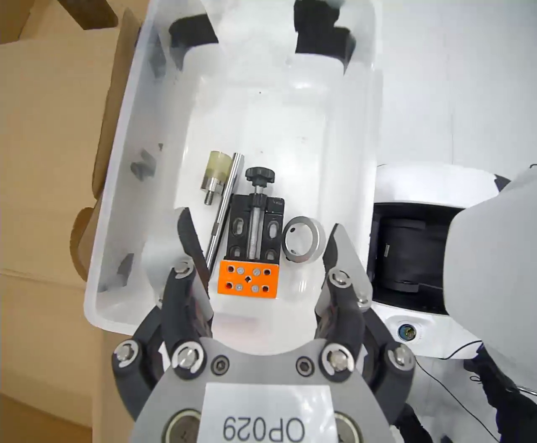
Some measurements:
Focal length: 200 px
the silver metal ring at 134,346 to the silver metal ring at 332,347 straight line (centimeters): 6.9
